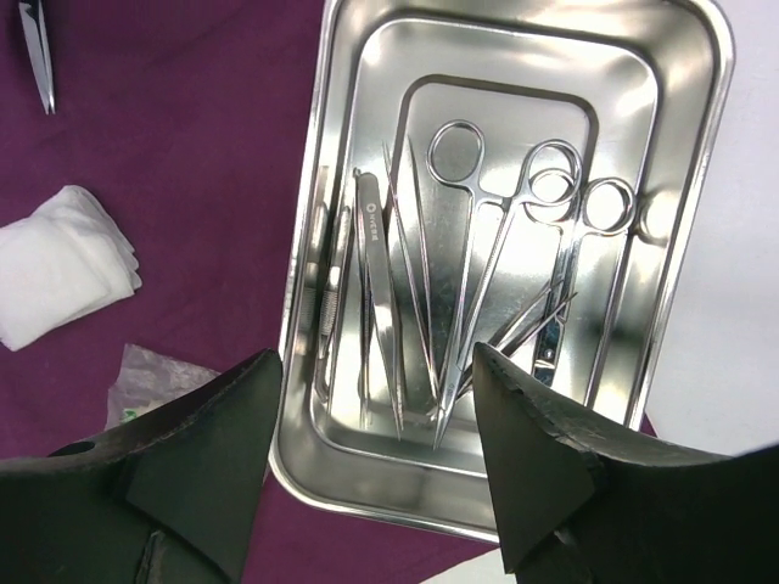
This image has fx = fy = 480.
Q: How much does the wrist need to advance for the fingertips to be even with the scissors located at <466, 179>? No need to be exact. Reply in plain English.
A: 11 cm or so.
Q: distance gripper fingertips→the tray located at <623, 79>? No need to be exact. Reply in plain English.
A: Around 18 cm to the tray.
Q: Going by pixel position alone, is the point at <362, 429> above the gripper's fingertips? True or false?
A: False.
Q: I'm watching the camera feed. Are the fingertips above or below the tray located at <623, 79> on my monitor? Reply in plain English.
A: The fingertips appear below the tray located at <623, 79> in the picture.
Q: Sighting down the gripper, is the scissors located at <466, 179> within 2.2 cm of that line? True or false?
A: False.
